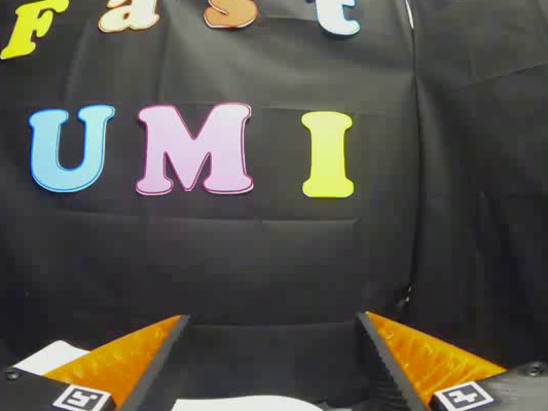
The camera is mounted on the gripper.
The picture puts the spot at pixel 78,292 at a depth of 38.2 in.
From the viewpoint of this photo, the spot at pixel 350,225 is 40.8 in away.
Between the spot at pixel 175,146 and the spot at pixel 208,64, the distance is 13.4 in.
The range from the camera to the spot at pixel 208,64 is 39.4 in.
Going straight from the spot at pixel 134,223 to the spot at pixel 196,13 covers 34.7 in.
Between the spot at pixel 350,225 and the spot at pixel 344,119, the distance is 15.4 in.
